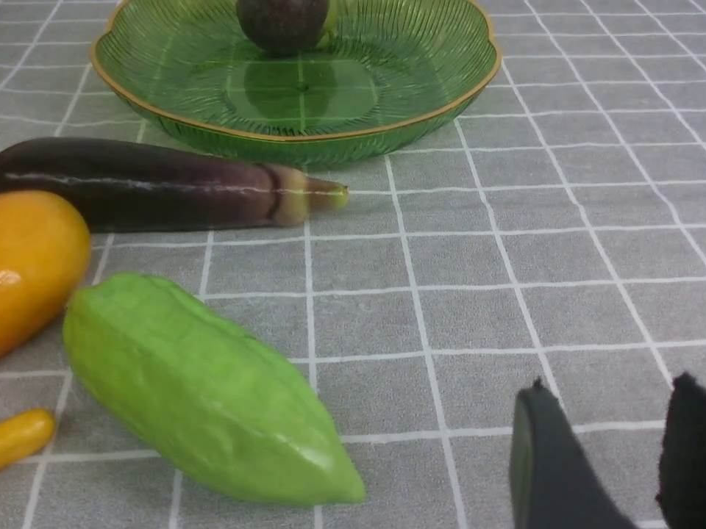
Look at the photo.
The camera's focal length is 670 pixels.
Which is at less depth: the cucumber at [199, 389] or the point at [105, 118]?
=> cucumber at [199, 389]
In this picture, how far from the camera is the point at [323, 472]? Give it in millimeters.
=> 202
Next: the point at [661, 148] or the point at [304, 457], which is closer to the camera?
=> point at [304, 457]
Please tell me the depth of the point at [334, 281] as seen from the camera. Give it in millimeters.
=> 308
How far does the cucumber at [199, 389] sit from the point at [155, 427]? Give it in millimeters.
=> 20
